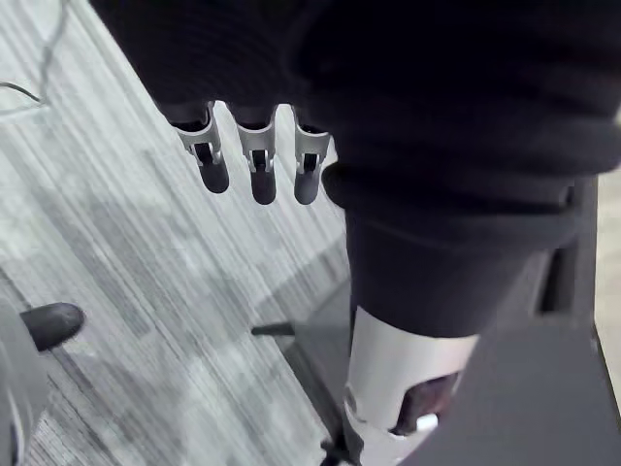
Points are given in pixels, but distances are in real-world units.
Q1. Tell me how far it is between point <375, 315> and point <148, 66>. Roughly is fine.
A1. 9 centimeters

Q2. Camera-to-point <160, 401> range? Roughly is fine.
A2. 60 centimeters

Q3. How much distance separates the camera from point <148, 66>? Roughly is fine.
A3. 7 centimeters

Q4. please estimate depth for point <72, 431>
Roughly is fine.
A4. 51 centimeters

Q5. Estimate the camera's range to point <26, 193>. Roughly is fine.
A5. 52 centimeters

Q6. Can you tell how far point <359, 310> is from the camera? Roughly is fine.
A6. 9 centimeters

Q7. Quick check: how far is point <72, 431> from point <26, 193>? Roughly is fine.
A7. 43 centimeters

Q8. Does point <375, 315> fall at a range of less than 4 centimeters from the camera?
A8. nope

